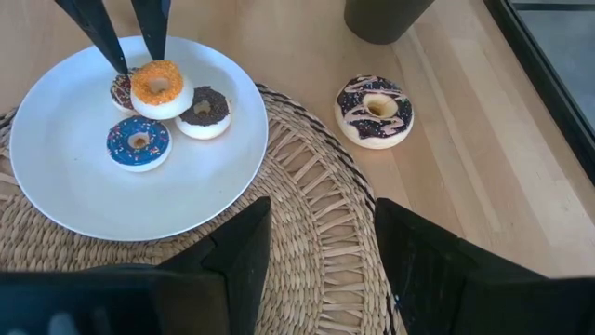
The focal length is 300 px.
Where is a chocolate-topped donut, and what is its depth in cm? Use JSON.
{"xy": [373, 106], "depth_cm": 30.9}
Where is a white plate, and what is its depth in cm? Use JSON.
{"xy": [112, 204], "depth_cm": 23.9}
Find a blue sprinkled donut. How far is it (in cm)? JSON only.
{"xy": [139, 139], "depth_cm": 24.5}
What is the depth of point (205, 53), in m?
0.296
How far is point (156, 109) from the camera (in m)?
0.238
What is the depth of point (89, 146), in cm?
25.6
